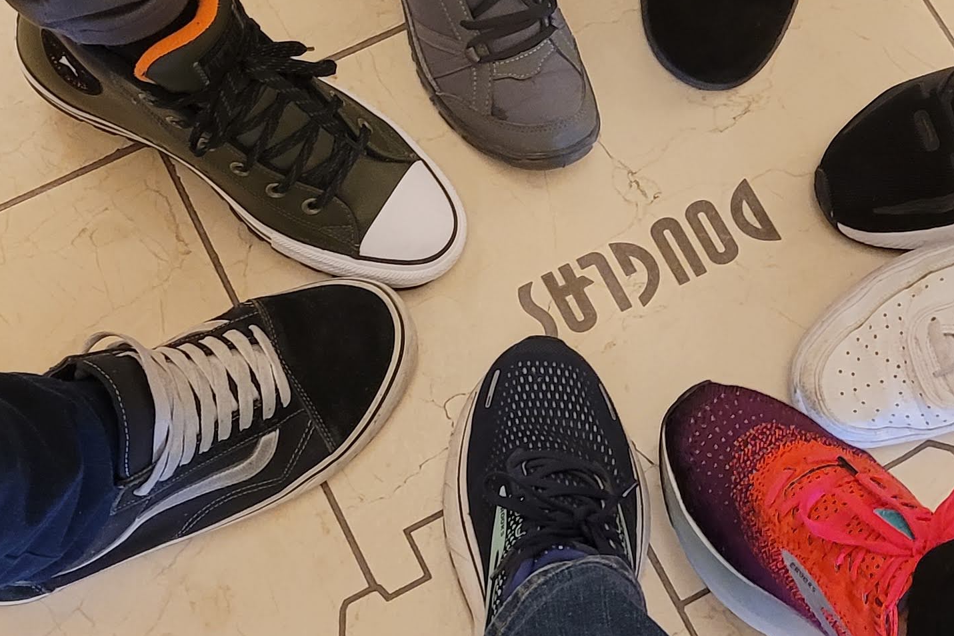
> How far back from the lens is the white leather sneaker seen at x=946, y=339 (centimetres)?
95.3 cm or so.
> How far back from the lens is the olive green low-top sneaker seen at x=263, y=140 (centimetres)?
97.6 cm or so.
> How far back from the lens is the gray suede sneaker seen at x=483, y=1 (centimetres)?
98.3 cm or so.
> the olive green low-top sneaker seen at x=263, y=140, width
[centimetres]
Approximately 9.8 cm.
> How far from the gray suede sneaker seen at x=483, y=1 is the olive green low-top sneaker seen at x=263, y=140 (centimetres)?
Straight line: 14.8 cm.
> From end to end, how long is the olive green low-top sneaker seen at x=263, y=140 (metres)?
About 0.281 m, I think.
